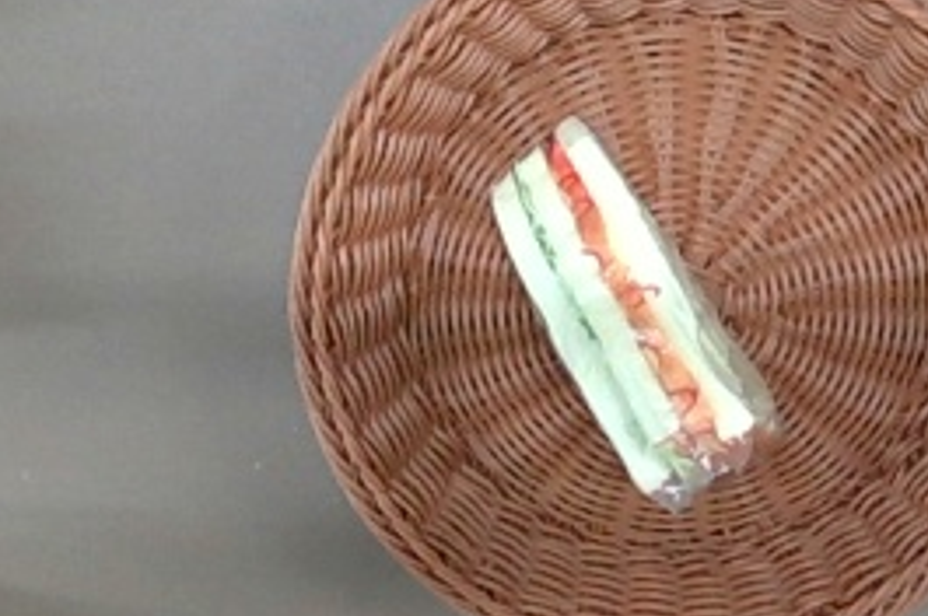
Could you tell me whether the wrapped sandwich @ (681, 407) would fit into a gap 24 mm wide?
No
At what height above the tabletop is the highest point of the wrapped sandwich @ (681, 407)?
Its top is 130 mm up.
